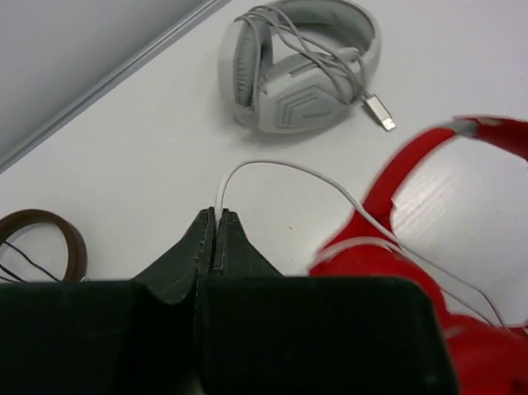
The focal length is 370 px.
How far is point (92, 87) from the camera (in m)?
0.58
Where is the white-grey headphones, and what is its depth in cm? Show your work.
Pixel: (296, 94)
Endpoints: (218, 64), (377, 64)
Size in the image = 377 - 218 = 159 px
Real size ~ 18.0 cm
Depth = focal length * real size / size in the image = 370 * 18.0 / 159 = 41.9 cm
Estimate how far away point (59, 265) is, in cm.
46.3
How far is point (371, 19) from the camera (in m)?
0.44
